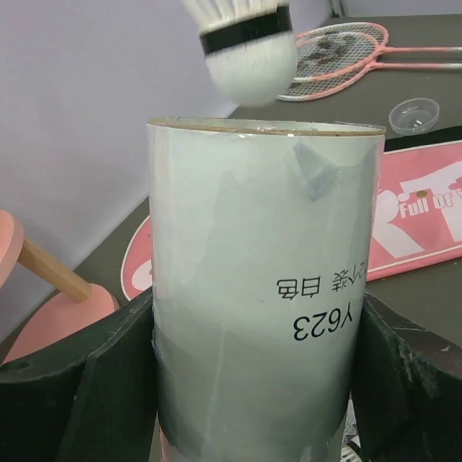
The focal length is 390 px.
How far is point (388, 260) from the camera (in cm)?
41.5
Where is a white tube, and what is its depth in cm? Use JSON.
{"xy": [258, 221], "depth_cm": 7.8}
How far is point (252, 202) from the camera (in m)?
0.077
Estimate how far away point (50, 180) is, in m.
0.628
